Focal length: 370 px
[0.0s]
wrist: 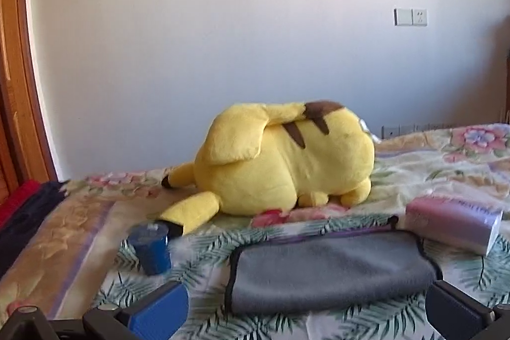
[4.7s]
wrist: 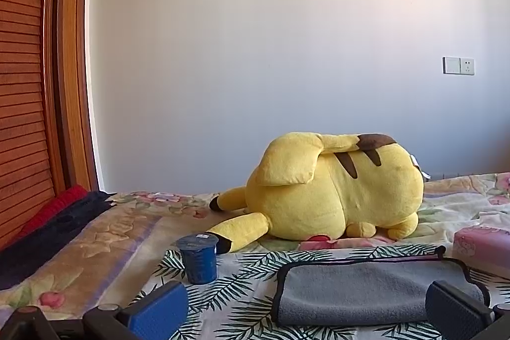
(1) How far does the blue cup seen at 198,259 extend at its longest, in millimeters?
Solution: A ruler laid along the blue cup seen at 198,259 would read about 79mm.
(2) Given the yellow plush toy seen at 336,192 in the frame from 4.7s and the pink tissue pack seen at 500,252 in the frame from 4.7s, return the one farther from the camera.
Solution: Depth comparison of the yellow plush toy seen at 336,192 in the frame from 4.7s and the pink tissue pack seen at 500,252 in the frame from 4.7s: the farther is the yellow plush toy.
